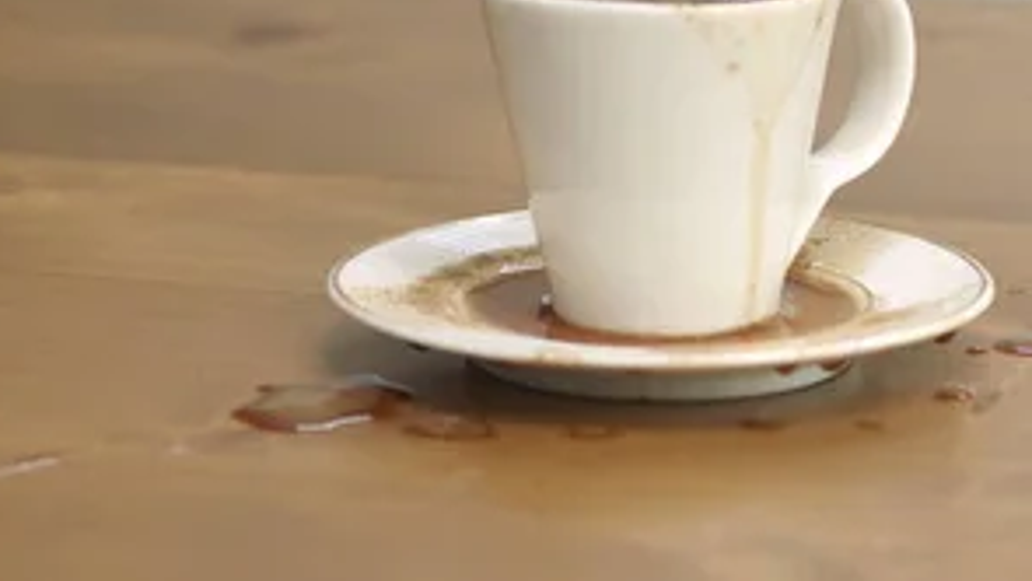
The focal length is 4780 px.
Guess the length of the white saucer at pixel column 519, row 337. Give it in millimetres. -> It measures roughly 124 millimetres.
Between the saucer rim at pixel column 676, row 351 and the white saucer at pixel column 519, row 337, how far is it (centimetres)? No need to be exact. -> Best guess: 3 centimetres.
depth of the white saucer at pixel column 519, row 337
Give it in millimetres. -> I'd estimate 878 millimetres.
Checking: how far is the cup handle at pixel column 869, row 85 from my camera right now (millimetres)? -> Depth: 949 millimetres.
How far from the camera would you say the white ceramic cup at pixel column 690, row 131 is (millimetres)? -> Around 892 millimetres.
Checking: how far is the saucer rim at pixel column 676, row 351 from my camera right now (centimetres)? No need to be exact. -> Its depth is about 87 centimetres.
